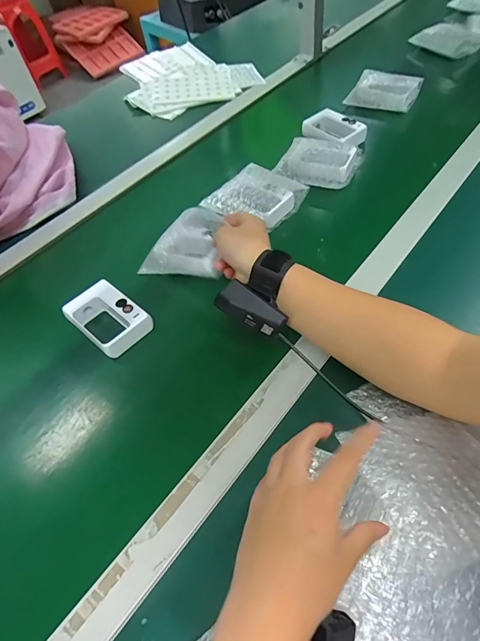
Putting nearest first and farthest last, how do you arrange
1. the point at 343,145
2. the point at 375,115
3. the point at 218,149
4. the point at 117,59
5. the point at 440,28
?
1. the point at 343,145
2. the point at 375,115
3. the point at 440,28
4. the point at 218,149
5. the point at 117,59

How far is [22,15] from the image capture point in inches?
89.45

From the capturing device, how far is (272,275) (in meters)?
0.390

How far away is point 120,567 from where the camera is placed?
312mm

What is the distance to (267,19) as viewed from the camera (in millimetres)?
1310

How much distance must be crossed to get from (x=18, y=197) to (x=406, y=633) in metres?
0.708

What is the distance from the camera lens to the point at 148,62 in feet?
3.008

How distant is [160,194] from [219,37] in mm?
550

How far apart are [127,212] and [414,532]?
1.608 m

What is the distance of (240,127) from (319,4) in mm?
689

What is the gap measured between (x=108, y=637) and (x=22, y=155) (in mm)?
706

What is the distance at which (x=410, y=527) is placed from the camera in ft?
0.797

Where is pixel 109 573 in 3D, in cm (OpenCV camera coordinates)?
(-10.8, 21.2, 31.0)

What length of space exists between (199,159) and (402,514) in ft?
4.767

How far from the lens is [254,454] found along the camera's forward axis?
0.361m

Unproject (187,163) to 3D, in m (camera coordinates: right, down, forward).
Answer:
(-0.185, -0.577, 1.498)

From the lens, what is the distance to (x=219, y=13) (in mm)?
1214

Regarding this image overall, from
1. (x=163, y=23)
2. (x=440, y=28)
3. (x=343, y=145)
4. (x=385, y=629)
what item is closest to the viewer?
(x=385, y=629)

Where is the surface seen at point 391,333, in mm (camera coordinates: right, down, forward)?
(137, 13, 333)

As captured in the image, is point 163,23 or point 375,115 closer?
point 375,115

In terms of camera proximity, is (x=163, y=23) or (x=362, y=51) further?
(x=163, y=23)

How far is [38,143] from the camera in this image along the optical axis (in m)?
0.697

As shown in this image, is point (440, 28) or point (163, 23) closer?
point (440, 28)
